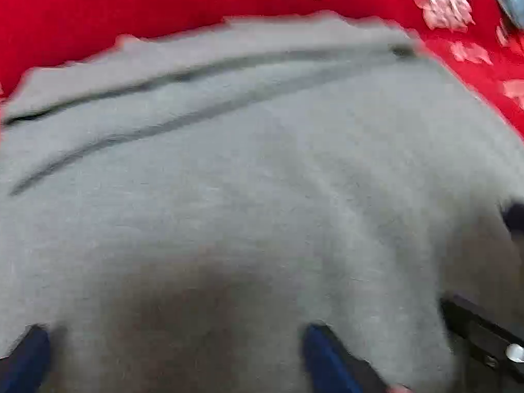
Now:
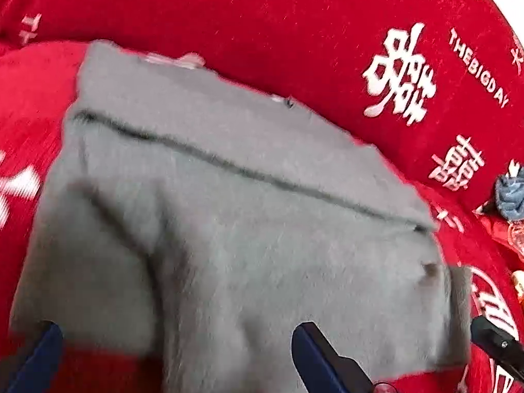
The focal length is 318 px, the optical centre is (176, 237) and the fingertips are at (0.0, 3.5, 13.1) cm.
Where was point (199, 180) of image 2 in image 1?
[100, 116]
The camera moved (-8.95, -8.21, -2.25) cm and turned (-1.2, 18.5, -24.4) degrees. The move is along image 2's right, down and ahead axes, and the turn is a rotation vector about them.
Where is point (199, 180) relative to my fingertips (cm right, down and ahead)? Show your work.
Match in image 1: (100, 116)
Lens distortion: small
Corrected for the turn = (100, 116) rotated by (1.2, -18.5, 24.4) degrees = (50, 48)
Disparity in x = 50 - 199 = -149 px
Pixels from centre = 50 - 176 = -126 px
Depth = (focal length × move right - pixels from centre × move ahead) / disparity = (318 × (-8.95) - (-126) × (-2.25)) / (-149) = (-2846.1 - 283.5) / (-149) = -3129.6 / (-149) = 21.0 cm
Right of the camera = (x - centre x) × depth / focal length = (199 - 176) × 21.0 / 318 = 1.5 cm
Down from the camera = (y - centre y) × depth / focal length = (180 - 237) × 21.0 / 318 = -3.8 cm
From the fingertips = (right, down, depth) - fingertips = (1.5, -3.8, 21.0) - (0.0, 3.5, 13.1) = (1.5, -7.3, 7.9) cm
Would the fingertips close on that exact spot? no
